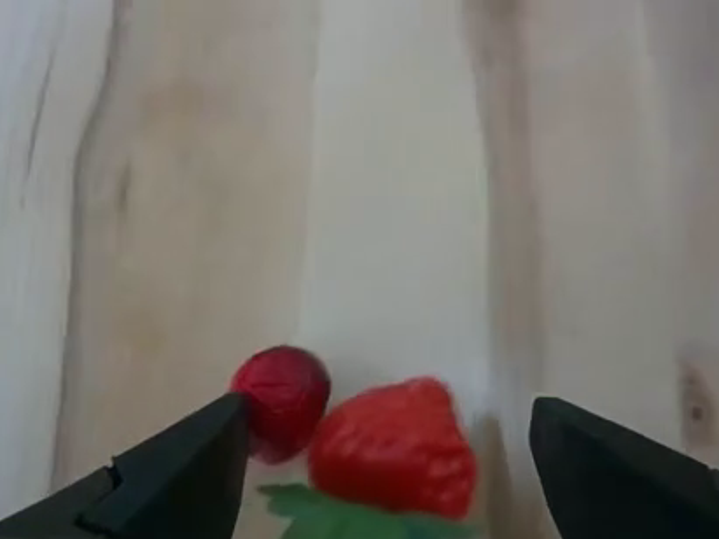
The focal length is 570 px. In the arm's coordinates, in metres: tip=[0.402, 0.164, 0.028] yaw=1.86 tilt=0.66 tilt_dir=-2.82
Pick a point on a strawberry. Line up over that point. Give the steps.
Strawberry: pixel (392, 447)
Going straight down, the gripper lands at: (393, 419)
Offset right in the picture ≈ -0.001 m
Offset up in the picture ≈ -0.006 m
Picture right, in the arm's axes = (cos(yaw), sin(yaw)) = (cos(1.86), sin(1.86)) = (-0.285, 0.958)
Picture up, in the arm's axes = (-sin(yaw), cos(yaw)) = (-0.958, -0.285)
Move = offset right · picture right + offset up · picture up = -0.001 · (-0.285, 0.958) + (-0.006) · (-0.958, -0.285) = (0.006, 0.001) m
New position = tip + move = (0.402, 0.164) + (0.006, 0.001) = (0.408, 0.165) m
Distance to move = √(0.006² + 0.001²) = 0.006 m
Lined up already (within 0.02 m)? 0.006 < 0.02, so yes
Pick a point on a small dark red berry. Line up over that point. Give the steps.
Small dark red berry: pixel (280, 399)
Going straight down, the gripper lands at: (393, 419)
Offset right in the picture ≈ -0.022 m
Offset up in the picture ≈ 0.003 m
Picture right, in the arm's axes = (cos(yaw), sin(yaw)) = (cos(1.86), sin(1.86)) = (-0.285, 0.958)
Picture up, in the arm's axes = (-sin(yaw), cos(yaw)) = (-0.958, -0.285)
Move = offset right · picture right + offset up · picture up = -0.022 · (-0.285, 0.958) + 0.003 · (-0.958, -0.285) = (0.003, -0.022) m
New position = tip + move = (0.402, 0.164) + (0.003, -0.022) = (0.405, 0.142) m
Distance to move = √(0.003² + (-0.022)²) = 0.022 m
Lined up already (within 0.02 m)? 0.022 ≥ 0.02, so no
